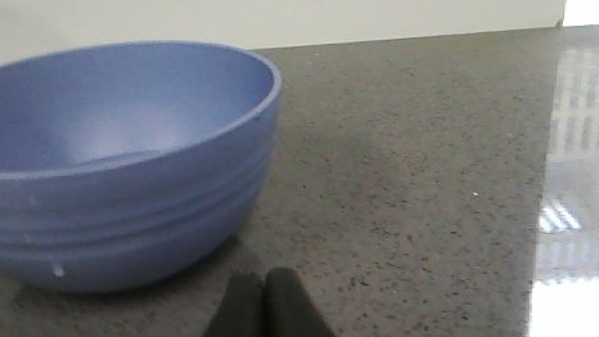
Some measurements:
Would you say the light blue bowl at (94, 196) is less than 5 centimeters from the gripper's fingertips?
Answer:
No
